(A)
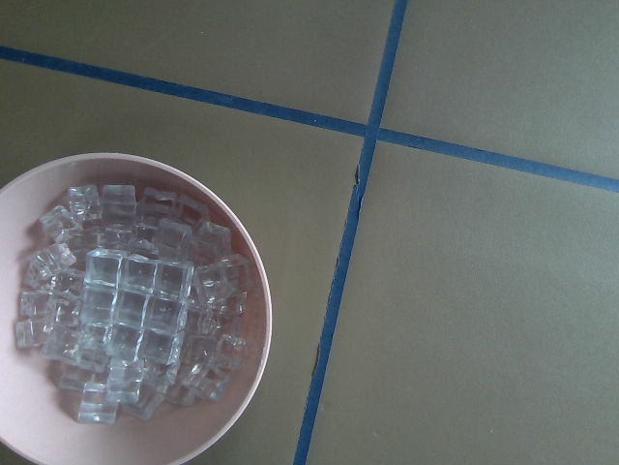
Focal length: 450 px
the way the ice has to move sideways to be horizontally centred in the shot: right.
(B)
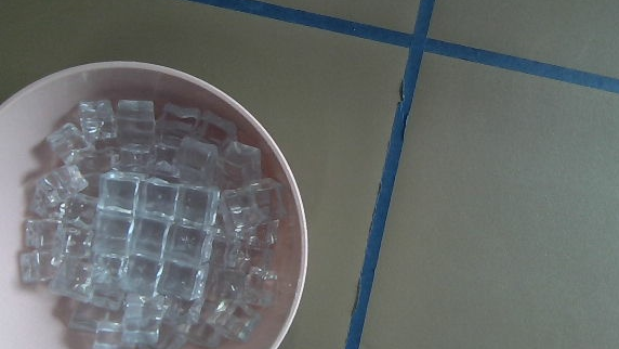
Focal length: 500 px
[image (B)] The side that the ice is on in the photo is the left.
